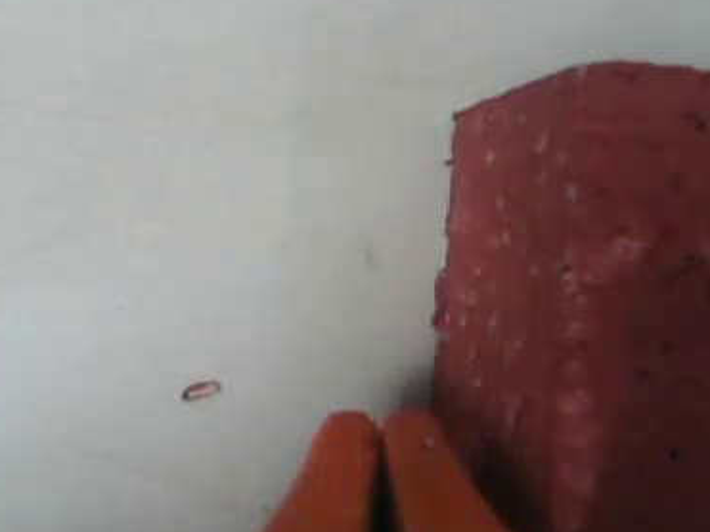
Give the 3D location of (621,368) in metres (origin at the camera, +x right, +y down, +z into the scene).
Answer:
(0.026, 0.010, 0.093)

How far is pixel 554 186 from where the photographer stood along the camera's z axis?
0.099 metres

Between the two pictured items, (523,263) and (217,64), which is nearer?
(523,263)

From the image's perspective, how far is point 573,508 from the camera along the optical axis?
0.092m

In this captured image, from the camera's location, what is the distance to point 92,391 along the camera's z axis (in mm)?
135

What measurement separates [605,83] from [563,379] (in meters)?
0.030

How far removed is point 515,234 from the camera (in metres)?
0.111

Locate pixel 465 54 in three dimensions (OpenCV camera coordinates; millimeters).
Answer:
(17, -33, 145)

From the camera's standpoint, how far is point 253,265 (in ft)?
0.456

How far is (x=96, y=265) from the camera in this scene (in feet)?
0.441

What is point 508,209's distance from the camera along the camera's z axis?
114 mm

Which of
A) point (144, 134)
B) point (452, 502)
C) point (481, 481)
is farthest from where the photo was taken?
point (144, 134)

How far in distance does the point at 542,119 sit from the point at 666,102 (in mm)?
15

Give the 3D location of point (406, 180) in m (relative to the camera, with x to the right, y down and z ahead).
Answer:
(0.008, -0.013, 0.143)

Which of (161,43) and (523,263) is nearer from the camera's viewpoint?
(523,263)

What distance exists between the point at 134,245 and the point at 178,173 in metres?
0.012

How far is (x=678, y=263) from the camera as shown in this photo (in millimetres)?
93

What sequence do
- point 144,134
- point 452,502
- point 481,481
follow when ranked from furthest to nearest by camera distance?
1. point 144,134
2. point 481,481
3. point 452,502

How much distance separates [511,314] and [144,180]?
5.8cm

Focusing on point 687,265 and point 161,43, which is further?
point 161,43

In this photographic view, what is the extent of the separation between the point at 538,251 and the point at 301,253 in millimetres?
47

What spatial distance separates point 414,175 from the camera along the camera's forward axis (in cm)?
14.4
